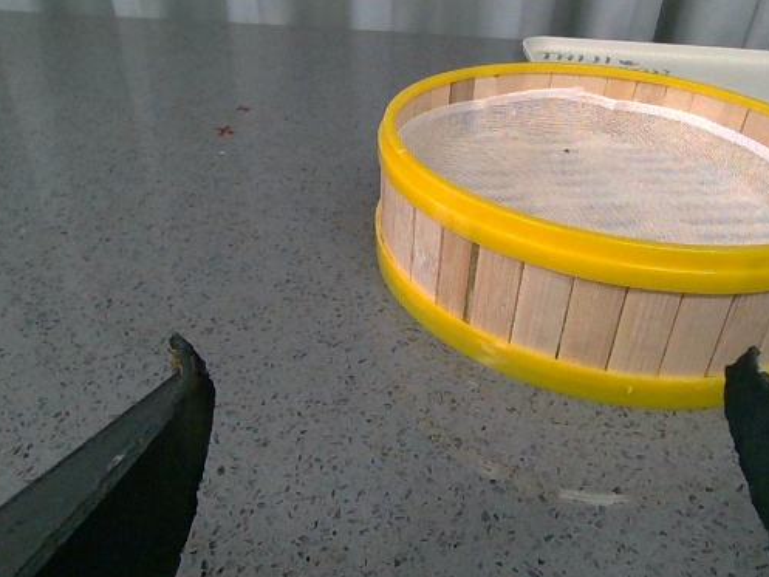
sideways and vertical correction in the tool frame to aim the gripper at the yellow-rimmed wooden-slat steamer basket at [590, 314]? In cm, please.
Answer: 5.3 centimeters to the right, 5.2 centimeters down
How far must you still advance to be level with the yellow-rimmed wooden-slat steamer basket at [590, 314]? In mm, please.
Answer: 92 millimeters
